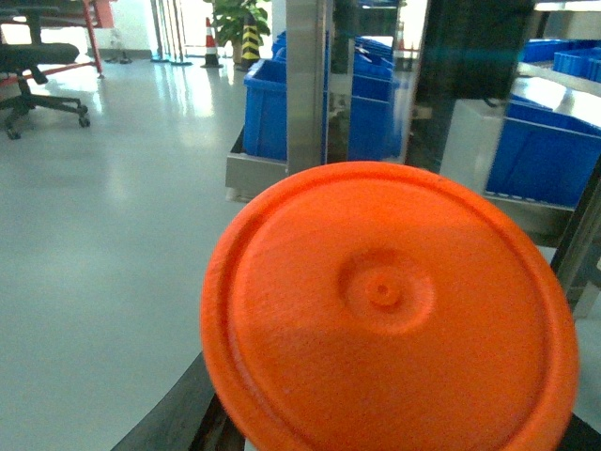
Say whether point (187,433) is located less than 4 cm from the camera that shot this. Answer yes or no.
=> no
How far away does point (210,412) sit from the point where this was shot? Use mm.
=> 66 mm
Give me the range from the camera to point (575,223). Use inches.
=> 32.8 in
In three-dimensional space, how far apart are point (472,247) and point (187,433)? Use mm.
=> 57 mm
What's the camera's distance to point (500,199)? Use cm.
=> 83.7 cm
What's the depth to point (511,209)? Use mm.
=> 850 mm
